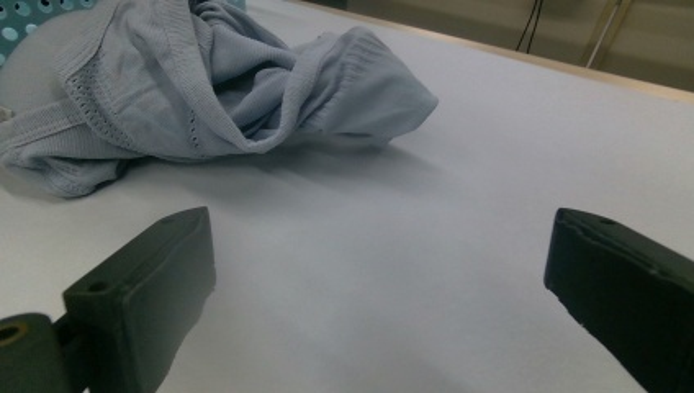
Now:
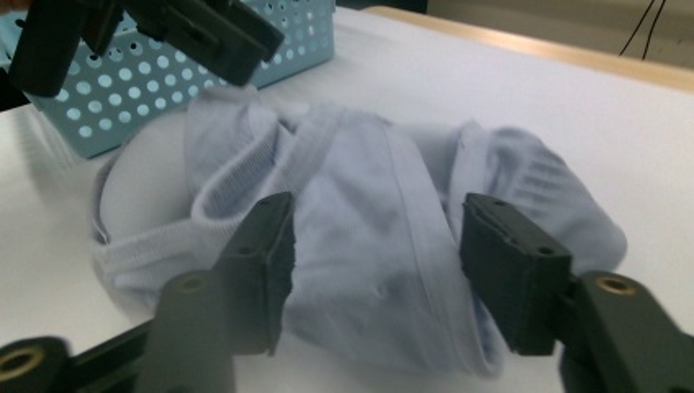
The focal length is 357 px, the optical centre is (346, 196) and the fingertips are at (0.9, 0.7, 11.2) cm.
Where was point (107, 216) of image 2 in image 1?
[8, 95]
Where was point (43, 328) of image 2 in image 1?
out of view
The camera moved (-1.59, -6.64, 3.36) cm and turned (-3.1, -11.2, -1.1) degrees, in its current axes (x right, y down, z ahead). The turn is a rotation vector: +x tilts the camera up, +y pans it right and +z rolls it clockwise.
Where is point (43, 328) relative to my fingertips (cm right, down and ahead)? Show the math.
Match in image 1: out of view, so can't triangulate
Depth by eye ≈ 17.9 cm
Right of the camera ≈ -15.4 cm
Down from the camera ≈ 6.7 cm
Offset = (right, down, depth) - fingertips = (-15.4, 6.7, 17.9) - (0.9, 0.7, 11.2) = (-16.3, 6.0, 6.7) cm
Is that point where the fingertips would close? no
